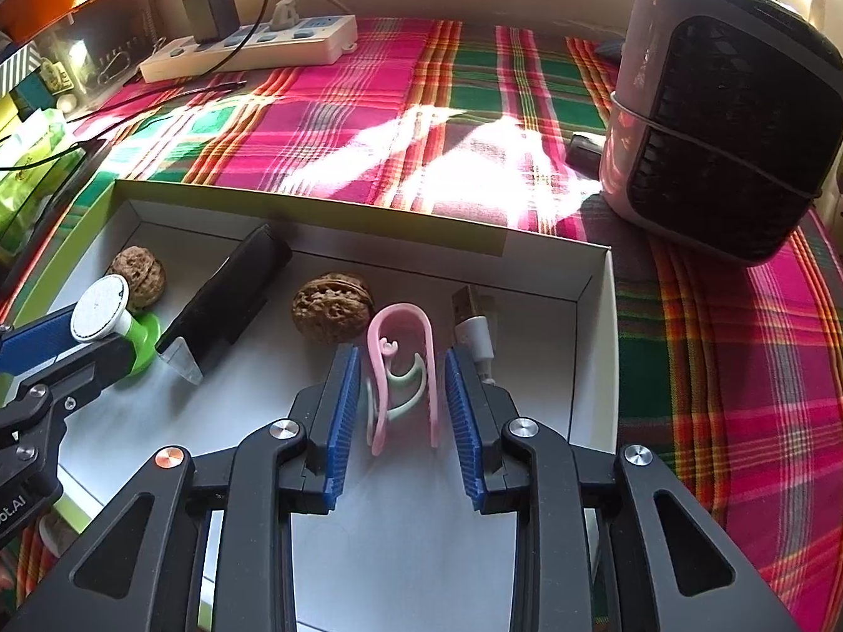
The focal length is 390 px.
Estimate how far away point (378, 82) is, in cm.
27.5
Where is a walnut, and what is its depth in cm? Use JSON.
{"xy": [333, 306], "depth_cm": 12.6}
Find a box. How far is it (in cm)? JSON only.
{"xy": [403, 568], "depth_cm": 9.2}
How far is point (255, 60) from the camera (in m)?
0.31
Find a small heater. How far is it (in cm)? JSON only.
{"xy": [719, 182], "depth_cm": 11.9}
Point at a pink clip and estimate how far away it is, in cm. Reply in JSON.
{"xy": [378, 346], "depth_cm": 12.3}
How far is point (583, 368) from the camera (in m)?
0.12
